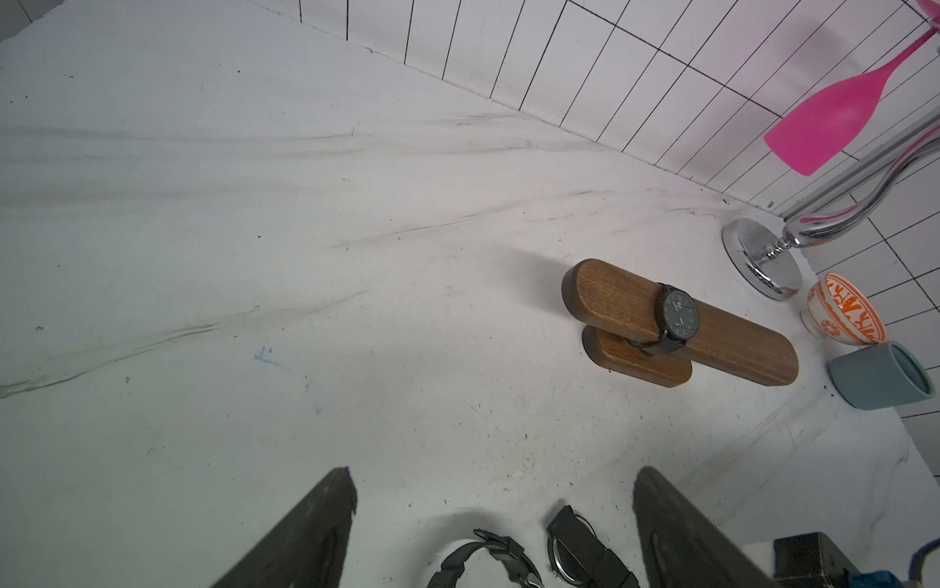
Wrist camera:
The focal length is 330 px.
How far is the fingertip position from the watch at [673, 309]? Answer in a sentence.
Right now, the watch at [673, 309] is 24 cm from the gripper tips.

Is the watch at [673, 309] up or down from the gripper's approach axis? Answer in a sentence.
In the gripper's own frame, the vertical direction toward the watch at [673, 309] is down.

